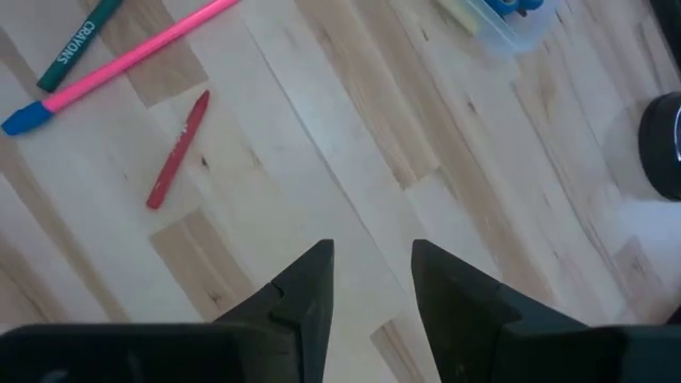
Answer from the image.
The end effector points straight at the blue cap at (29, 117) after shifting 195mm to the left and 27mm up.
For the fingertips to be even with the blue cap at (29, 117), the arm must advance 109mm.
